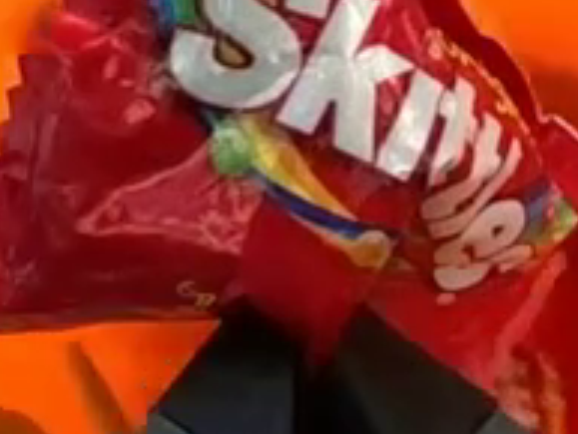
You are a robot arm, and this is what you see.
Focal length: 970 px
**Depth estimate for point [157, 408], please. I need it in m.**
0.07 metres

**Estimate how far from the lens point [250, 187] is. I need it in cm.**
9 centimetres

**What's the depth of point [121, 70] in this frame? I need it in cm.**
9 centimetres

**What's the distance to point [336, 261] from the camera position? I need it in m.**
0.09 metres

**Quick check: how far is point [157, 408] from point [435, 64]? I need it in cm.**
4 centimetres

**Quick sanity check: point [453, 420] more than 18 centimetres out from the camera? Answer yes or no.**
no

